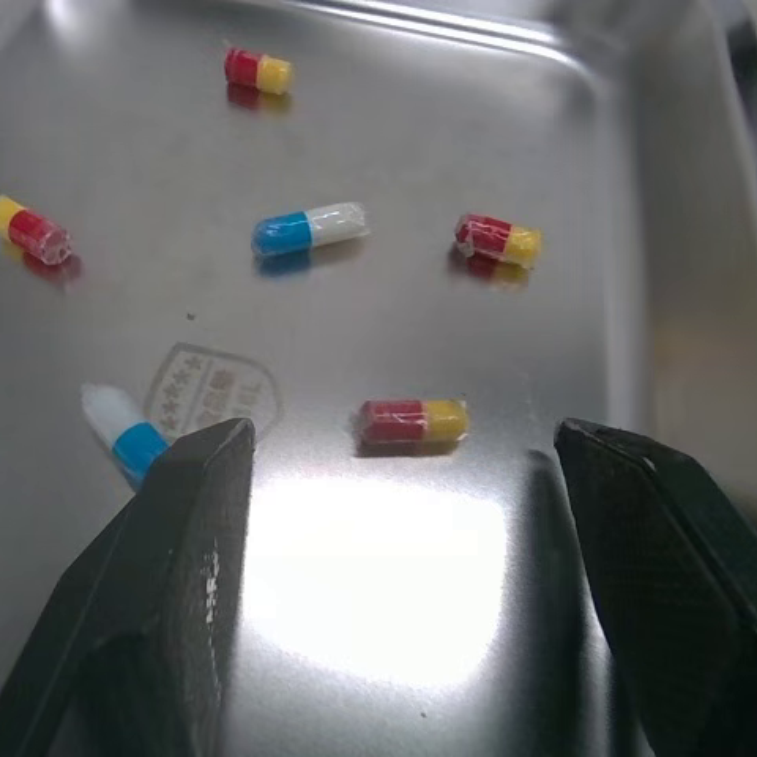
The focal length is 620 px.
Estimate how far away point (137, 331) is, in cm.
11.5
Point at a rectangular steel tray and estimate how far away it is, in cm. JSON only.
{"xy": [420, 622], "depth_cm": 9.2}
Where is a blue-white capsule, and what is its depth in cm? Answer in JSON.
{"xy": [297, 232], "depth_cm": 12.2}
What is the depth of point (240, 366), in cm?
11.4
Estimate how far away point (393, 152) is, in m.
0.147
